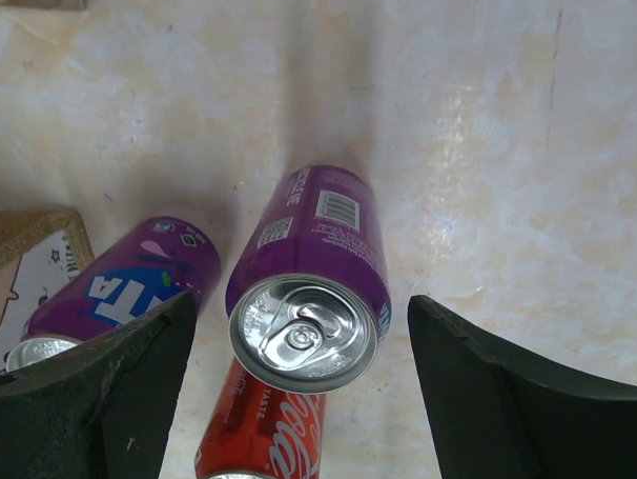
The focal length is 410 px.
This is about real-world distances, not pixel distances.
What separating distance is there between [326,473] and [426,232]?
9.71 inches

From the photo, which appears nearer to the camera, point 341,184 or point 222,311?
point 341,184

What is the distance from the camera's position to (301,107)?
0.728 ft

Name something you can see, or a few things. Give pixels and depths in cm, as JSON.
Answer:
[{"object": "red can", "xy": [261, 425], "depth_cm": 20.4}]

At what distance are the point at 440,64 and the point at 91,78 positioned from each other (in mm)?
188

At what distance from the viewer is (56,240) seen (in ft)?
0.854

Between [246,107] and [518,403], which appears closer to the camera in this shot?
[518,403]

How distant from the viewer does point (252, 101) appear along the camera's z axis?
0.730 feet

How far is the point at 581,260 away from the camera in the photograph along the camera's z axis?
249 mm

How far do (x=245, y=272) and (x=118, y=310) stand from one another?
67mm

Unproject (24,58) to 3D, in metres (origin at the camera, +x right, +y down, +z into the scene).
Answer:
(-0.162, -0.100, 0.222)

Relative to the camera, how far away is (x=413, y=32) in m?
0.201

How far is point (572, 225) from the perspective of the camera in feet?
0.785

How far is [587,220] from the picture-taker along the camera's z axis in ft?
0.778

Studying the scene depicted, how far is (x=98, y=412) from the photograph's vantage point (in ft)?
0.261

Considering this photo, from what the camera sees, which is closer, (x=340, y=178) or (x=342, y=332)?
(x=342, y=332)

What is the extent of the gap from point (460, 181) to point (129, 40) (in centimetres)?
19.5

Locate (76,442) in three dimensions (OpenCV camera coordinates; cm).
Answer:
(-4.3, 3.6, 7.2)
